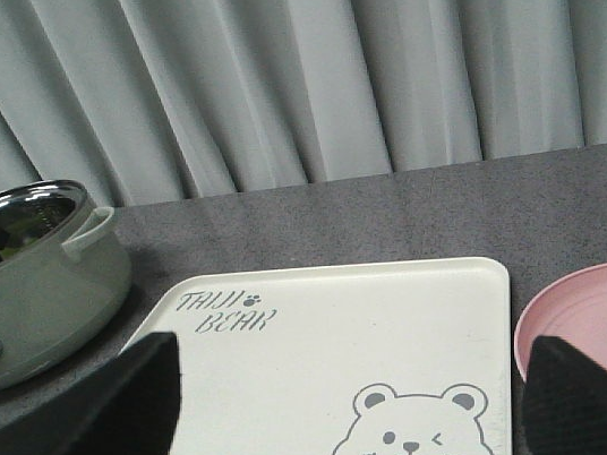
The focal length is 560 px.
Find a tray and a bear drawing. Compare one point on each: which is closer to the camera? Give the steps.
Tray: pixel (347, 387), depth ≈ 46.7 cm
Bear drawing: pixel (415, 447), depth ≈ 40.2 cm
Compare the depths: 40.2 < 46.7
Answer: bear drawing
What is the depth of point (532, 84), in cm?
71.4
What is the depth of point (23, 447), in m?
0.072
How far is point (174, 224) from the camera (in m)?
0.832
